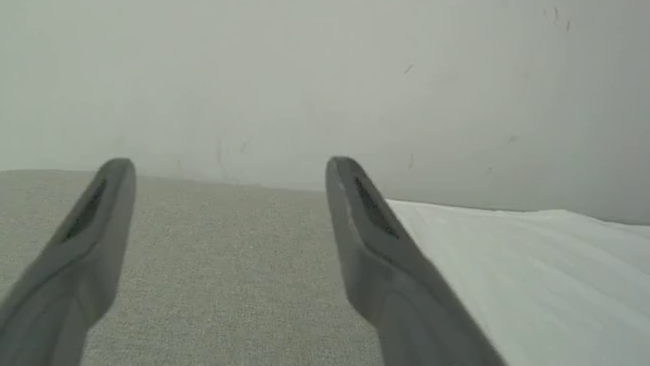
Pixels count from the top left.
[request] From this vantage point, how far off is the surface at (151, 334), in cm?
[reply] 33.0 centimeters
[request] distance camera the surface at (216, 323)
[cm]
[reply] 34.6 centimeters
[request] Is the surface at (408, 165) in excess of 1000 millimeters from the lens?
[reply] no
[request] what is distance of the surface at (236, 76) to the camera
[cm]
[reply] 62.0 centimeters
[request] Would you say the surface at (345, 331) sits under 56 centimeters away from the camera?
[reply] yes
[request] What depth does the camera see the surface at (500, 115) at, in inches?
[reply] 26.5 inches
